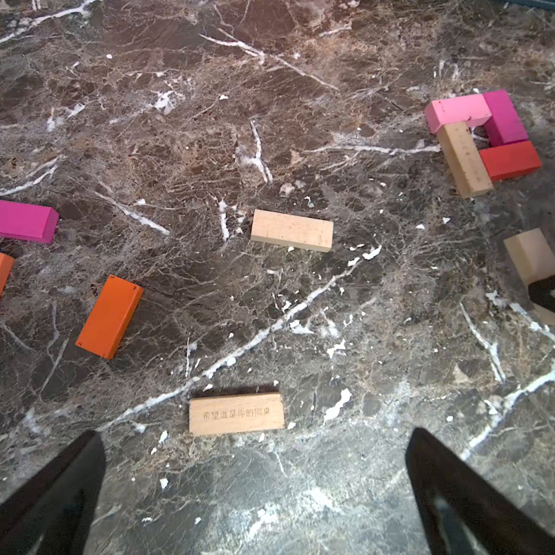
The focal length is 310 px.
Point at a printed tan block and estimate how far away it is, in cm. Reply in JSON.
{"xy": [235, 415], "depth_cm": 24.6}
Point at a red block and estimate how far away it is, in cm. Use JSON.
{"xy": [510, 160], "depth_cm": 31.7}
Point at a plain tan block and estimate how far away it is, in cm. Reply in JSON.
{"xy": [291, 230], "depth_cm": 28.8}
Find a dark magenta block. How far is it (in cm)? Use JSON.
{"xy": [503, 119], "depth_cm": 33.0}
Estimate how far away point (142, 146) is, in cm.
31.9
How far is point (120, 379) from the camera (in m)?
0.262
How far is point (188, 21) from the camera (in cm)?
36.4
